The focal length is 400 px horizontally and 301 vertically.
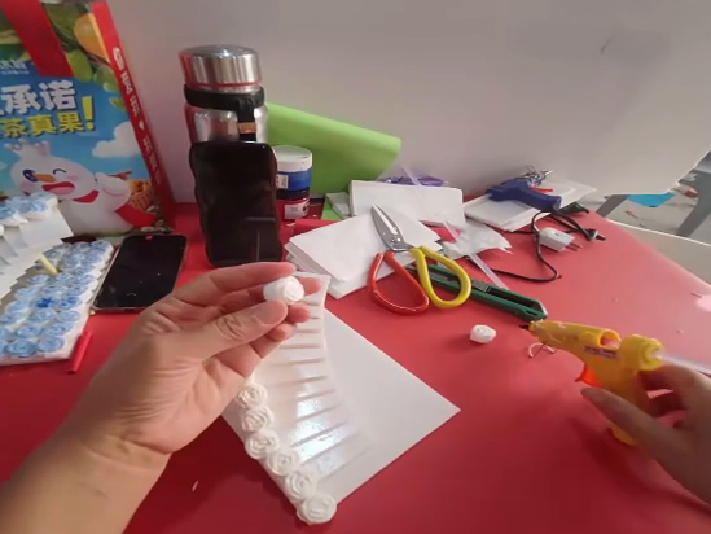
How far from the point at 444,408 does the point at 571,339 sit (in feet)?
0.41

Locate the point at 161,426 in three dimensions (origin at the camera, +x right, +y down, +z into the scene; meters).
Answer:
(-0.093, 0.100, 0.182)

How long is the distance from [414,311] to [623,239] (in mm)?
371

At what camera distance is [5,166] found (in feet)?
1.20

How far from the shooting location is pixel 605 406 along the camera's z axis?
0.903ft

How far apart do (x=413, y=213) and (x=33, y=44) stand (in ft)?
1.31

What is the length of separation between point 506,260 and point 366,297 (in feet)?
0.67

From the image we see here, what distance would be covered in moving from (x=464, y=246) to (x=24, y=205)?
1.509 ft

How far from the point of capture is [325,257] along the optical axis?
17.02 inches

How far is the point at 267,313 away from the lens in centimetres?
19.9

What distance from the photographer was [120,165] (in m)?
0.39

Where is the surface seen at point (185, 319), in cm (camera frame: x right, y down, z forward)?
(-9.4, 3.8, 21.6)

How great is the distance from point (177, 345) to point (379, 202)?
1.312 feet

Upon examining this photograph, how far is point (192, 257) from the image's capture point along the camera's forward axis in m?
0.44

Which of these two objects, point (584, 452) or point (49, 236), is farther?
point (49, 236)

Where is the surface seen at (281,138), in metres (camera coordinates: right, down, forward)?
(-0.093, -0.211, 0.506)

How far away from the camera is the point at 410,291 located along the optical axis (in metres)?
0.42

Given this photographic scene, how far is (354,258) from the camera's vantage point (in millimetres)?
439

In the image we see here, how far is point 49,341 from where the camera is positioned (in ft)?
1.01
